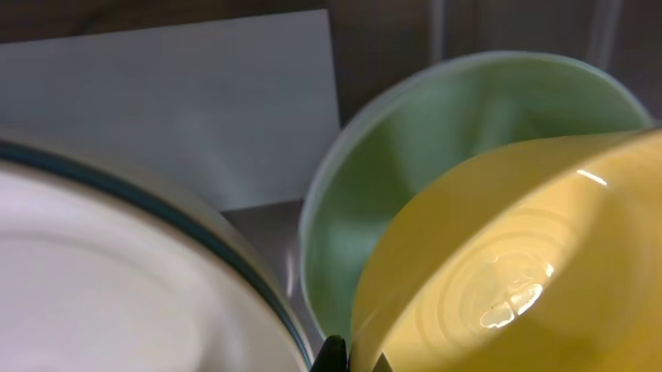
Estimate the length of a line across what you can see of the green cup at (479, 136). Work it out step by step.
Actual span: about 14.9 cm
Edges: (300, 265), (582, 63)
Span in the image = sqrt((582 - 300)^2 + (265 - 63)^2) = 347 px
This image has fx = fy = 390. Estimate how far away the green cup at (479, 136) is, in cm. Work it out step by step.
Depth = focal length * actual span / span in the image = 390 * 14.9 / 347 = 16.7 cm
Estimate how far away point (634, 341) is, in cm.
12.9
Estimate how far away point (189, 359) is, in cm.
16.8
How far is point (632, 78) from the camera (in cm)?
17.7
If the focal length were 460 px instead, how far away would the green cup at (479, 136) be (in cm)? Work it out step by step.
Depth = focal length * actual span / span in the image = 460 * 14.9 / 347 = 19.8 cm
